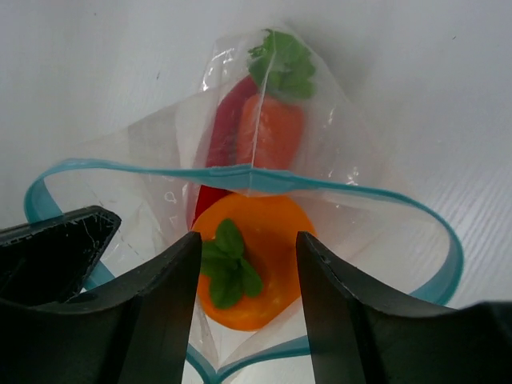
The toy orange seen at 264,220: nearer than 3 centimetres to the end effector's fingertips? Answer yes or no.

Yes.

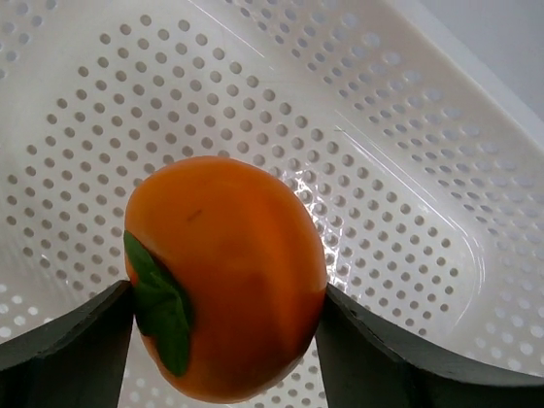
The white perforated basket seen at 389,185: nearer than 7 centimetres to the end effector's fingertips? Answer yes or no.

No.

